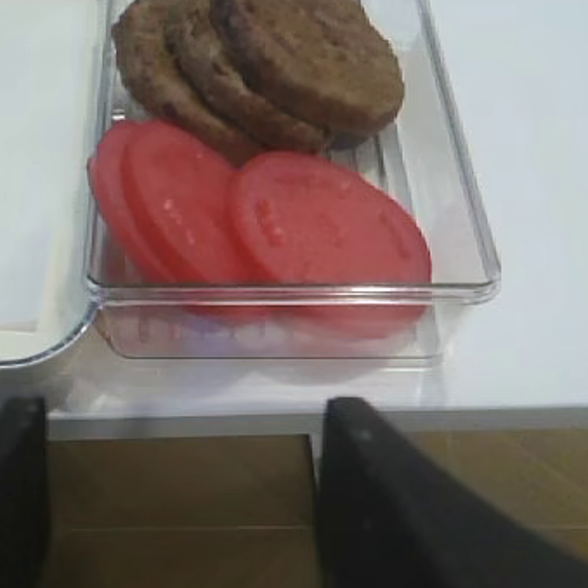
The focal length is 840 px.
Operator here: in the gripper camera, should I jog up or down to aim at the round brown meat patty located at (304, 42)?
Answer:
up
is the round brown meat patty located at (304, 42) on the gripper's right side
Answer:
yep
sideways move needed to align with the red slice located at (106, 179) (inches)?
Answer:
1.0 left
